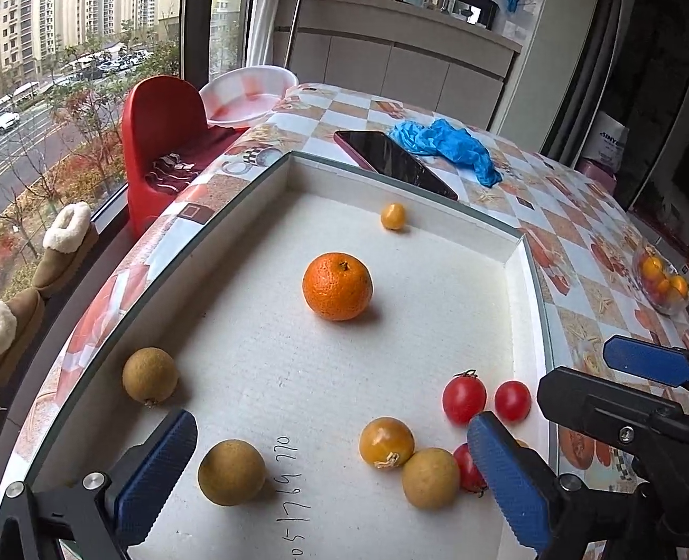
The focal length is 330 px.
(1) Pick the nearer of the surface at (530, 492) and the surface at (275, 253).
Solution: the surface at (530, 492)
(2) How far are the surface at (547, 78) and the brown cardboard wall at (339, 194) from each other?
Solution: not in frame
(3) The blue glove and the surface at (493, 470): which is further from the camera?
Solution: the blue glove
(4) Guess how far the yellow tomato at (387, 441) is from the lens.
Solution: 11.9 centimetres
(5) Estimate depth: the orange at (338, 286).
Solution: 16.3 centimetres
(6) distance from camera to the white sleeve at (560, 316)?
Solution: no white sleeve in view
